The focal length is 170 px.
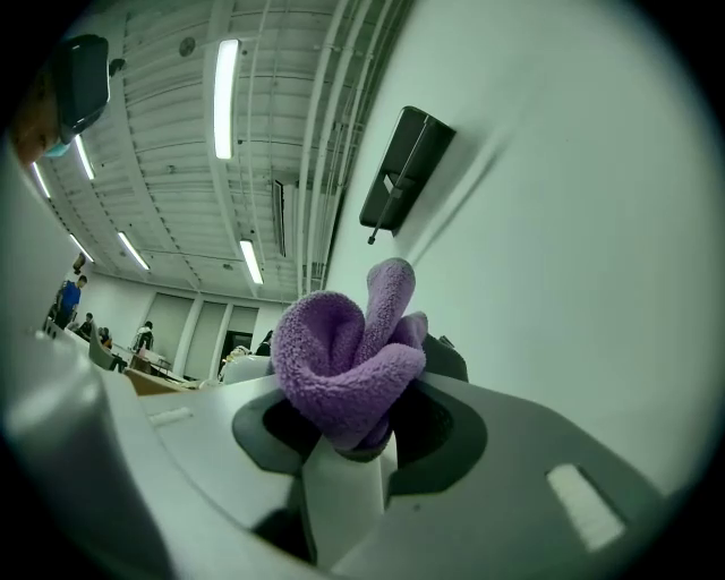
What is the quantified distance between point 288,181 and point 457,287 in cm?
225.3

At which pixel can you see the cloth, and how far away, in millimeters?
[347, 361], 85 millimeters

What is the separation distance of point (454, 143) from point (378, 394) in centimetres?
37.5

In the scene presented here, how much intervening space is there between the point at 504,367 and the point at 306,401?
0.640ft

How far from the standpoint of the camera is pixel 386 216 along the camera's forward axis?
0.410 metres

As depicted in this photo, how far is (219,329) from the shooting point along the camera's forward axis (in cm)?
336.0

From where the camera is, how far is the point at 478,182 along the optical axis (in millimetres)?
194

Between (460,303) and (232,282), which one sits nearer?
(460,303)

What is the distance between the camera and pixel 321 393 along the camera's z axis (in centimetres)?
6.3

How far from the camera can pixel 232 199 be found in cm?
198.0

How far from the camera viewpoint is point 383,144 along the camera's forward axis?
640 millimetres

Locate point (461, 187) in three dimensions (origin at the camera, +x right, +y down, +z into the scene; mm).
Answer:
(152, -151, 226)

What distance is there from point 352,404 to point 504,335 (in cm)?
17.8

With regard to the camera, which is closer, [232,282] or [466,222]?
[466,222]

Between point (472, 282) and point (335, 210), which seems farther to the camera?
point (335, 210)

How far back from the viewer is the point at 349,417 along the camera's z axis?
0.064m

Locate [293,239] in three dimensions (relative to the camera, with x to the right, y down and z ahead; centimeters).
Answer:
(-106.4, -67.9, 245.9)

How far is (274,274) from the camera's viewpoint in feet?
11.328
